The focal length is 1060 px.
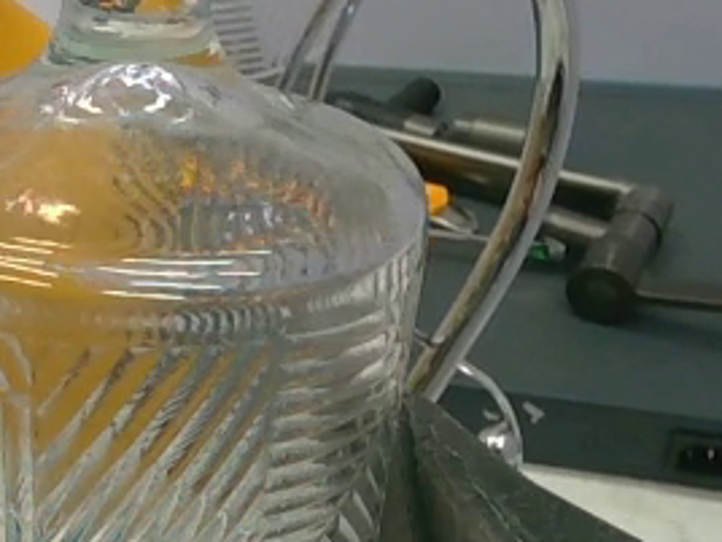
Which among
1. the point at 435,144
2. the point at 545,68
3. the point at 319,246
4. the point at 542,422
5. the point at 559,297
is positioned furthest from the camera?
the point at 435,144

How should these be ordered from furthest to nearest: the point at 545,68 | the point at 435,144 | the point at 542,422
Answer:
the point at 435,144
the point at 542,422
the point at 545,68

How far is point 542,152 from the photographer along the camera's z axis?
0.850ft

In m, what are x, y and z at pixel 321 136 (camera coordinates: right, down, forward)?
(-0.004, -0.014, 0.114)

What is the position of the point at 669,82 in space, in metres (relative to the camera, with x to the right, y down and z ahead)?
(0.191, -0.118, 0.705)

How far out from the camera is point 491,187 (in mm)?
567

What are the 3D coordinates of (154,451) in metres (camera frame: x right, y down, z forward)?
(-0.020, 0.017, 0.099)

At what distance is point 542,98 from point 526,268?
279 mm

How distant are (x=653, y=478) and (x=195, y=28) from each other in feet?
1.344

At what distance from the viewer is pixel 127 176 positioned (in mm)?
100

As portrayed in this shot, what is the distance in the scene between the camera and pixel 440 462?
122 mm

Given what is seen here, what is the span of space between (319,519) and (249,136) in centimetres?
4.1

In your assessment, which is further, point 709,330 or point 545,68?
point 709,330

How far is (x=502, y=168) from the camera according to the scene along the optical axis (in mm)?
562

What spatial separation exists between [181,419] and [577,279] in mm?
405

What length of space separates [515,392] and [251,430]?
14.53 inches

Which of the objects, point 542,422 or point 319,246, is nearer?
point 319,246

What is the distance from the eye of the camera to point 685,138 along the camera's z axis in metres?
0.624

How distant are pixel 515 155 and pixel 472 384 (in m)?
0.153

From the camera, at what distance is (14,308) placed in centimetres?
9.3

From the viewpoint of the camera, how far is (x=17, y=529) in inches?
3.97

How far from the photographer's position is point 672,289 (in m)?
0.480

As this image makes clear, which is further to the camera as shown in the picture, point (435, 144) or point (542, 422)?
point (435, 144)
